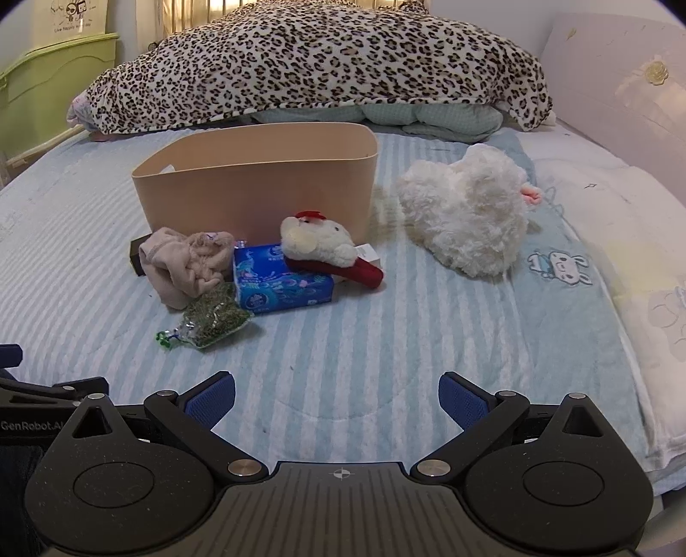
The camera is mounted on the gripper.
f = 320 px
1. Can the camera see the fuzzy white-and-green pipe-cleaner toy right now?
no
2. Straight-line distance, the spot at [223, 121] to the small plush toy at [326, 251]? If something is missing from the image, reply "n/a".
Best guess: 762 mm.
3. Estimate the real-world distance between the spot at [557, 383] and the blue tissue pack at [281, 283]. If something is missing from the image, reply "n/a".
The distance is about 280 mm.
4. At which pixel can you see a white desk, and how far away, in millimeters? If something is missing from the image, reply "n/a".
n/a
